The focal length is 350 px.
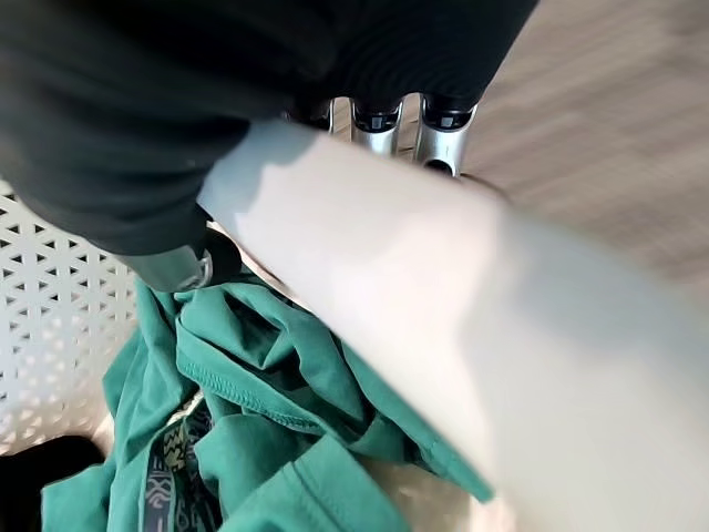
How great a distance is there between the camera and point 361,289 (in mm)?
66

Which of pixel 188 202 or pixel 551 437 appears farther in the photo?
pixel 188 202

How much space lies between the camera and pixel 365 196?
0.07 m

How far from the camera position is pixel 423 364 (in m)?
0.06

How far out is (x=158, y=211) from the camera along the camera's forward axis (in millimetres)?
73

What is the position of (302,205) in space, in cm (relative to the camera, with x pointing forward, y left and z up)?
(7.1, 0.7, 1.6)

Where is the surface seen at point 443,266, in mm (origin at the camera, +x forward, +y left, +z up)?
(61, -19, 3)

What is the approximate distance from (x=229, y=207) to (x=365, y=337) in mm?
43

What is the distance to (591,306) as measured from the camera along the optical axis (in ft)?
0.16

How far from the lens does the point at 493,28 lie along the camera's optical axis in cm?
6.3

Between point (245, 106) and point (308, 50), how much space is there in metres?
0.01

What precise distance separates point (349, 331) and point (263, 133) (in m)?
0.05

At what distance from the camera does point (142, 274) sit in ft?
0.29

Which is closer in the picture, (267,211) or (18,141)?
(18,141)

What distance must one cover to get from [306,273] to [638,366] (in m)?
0.06

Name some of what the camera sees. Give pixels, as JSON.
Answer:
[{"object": "teal garment", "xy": [278, 442]}]

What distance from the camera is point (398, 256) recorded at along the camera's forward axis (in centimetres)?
6.3
